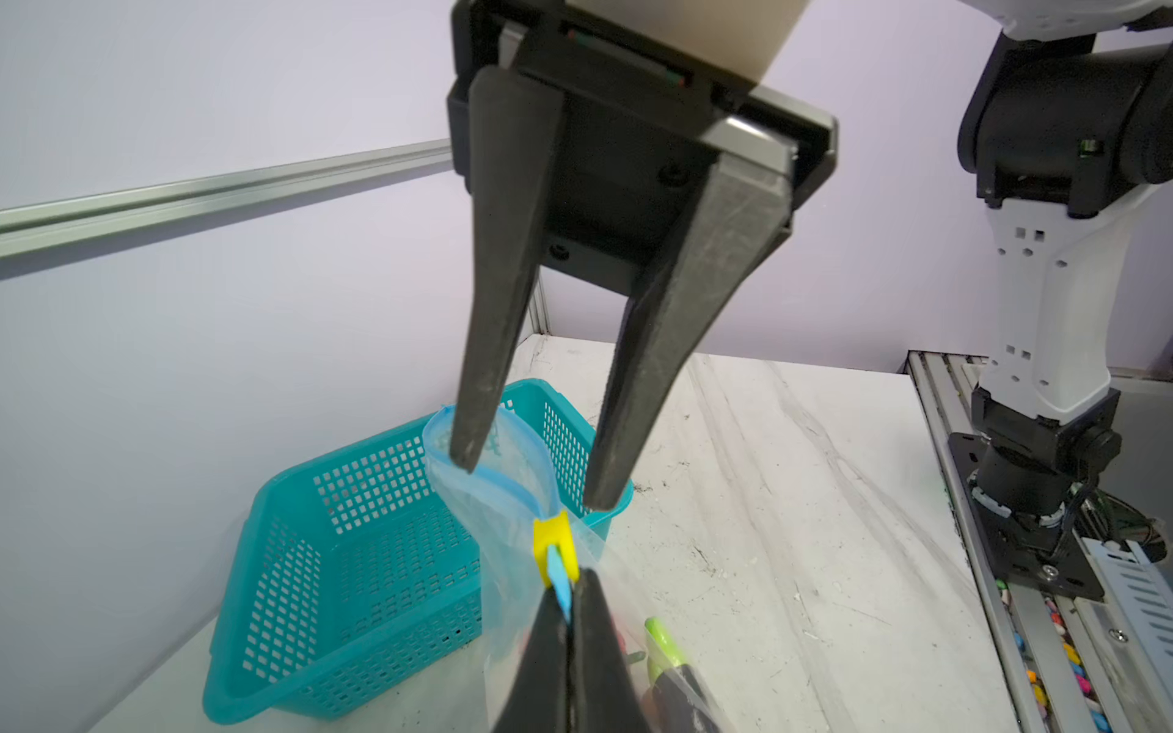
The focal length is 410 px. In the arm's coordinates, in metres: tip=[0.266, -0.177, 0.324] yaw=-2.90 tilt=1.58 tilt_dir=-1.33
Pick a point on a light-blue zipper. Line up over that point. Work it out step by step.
Light-blue zipper: at (561, 580)
Going straight down, the gripper lands at: (572, 599)
Gap right in the picture ≈ -0.001 m
Gap up in the picture ≈ -0.003 m
Picture right, in the arm's axes = (cos(yaw), sin(yaw)) = (cos(-2.90), sin(-2.90)) = (-0.971, -0.239)
Picture up, in the arm's axes = (-sin(yaw), cos(yaw)) = (0.239, -0.971)
Move = gap right · picture right + gap up · picture up = -0.001 · (-0.971, -0.239) + (-0.003) · (0.239, -0.971) = (0.000, 0.003) m
Goal = tip + move = (0.266, -0.177) + (0.000, 0.003) = (0.266, -0.174) m
Distance to move = √(0.000² + 0.003²) = 0.003 m
Lined up to begin with (within 0.02 m)? 0.003 < 0.02, so yes
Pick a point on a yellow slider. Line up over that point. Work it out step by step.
Yellow slider: at (558, 538)
Going straight down, the gripper lands at: (572, 599)
Gap right in the picture ≈ -0.001 m
Gap up in the picture ≈ 0.007 m
Picture right, in the arm's axes = (cos(yaw), sin(yaw)) = (cos(-2.90), sin(-2.90)) = (-0.971, -0.239)
Picture up, in the arm's axes = (-sin(yaw), cos(yaw)) = (0.239, -0.971)
Move = gap right · picture right + gap up · picture up = -0.001 · (-0.971, -0.239) + 0.007 · (0.239, -0.971) = (0.003, -0.007) m
Goal = tip + move = (0.266, -0.177) + (0.003, -0.007) = (0.269, -0.184) m
Distance to move = √(0.003² + (-0.007)²) = 0.008 m
Lined up to begin with (within 0.02 m)? 0.008 < 0.02, so yes
